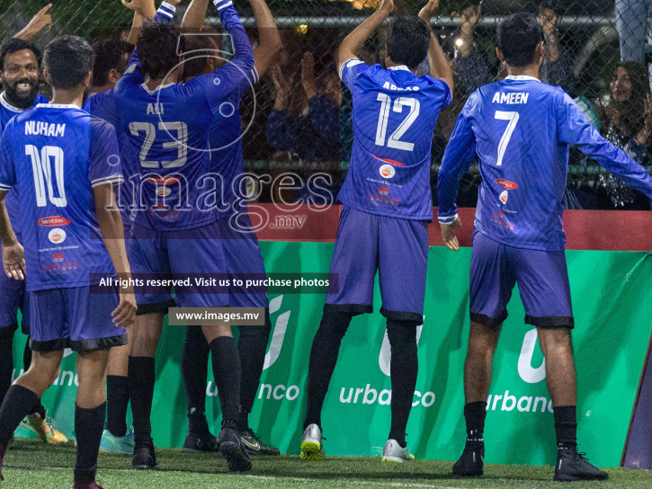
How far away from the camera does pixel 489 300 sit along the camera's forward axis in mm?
17359

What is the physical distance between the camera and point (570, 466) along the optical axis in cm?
1690

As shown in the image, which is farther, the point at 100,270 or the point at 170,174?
the point at 170,174

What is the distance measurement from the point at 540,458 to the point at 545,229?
1.74 meters

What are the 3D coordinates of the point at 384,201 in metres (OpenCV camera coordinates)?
(0.32, -0.23, 18.29)

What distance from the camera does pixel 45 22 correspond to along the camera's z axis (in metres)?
19.2

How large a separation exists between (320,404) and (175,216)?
5.42 ft

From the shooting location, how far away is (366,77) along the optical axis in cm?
1835

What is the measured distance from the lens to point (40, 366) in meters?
14.1

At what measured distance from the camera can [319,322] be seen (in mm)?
19257

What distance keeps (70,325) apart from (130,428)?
19.7 feet

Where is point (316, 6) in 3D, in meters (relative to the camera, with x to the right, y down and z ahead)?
(-0.06, -1.47, 20.83)

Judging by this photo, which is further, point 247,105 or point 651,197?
point 247,105

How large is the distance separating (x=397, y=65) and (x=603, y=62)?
2069 mm

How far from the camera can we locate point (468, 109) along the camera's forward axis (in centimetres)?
1766

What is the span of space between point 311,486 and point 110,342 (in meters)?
2.28

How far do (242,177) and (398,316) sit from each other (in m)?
1.60

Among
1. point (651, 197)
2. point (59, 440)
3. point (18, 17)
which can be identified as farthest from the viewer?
point (18, 17)

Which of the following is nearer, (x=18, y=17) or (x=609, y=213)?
(x=609, y=213)

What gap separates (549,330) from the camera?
17.1 m

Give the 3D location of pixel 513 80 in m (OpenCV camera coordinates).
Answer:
(0.96, -0.84, 17.39)

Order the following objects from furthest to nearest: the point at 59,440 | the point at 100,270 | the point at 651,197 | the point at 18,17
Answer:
the point at 18,17 → the point at 59,440 → the point at 651,197 → the point at 100,270

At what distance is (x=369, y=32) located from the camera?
18.8m
